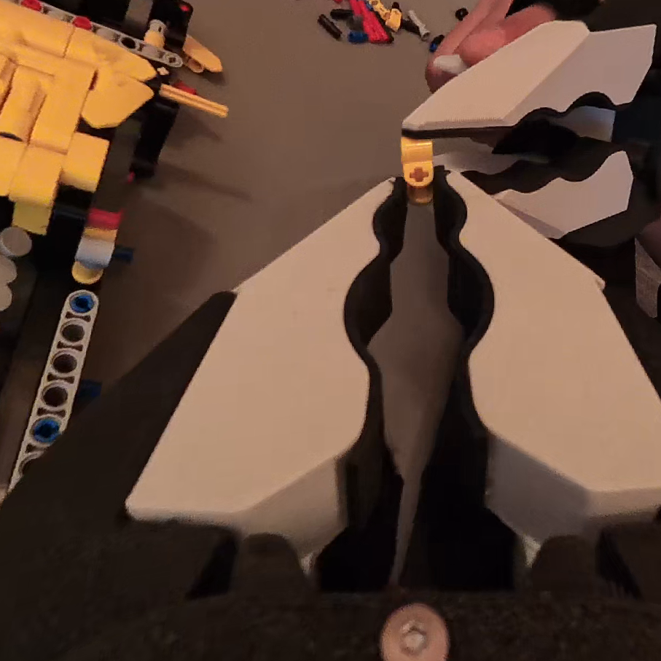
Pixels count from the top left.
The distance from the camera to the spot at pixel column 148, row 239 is 225 mm.
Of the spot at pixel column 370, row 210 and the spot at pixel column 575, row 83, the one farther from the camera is the spot at pixel column 575, row 83.
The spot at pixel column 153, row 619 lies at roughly 59 mm from the camera.
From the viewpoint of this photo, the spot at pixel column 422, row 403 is 248 mm away.
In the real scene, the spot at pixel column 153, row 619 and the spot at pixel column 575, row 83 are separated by 160 mm, point to point.
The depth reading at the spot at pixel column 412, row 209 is 297 mm.
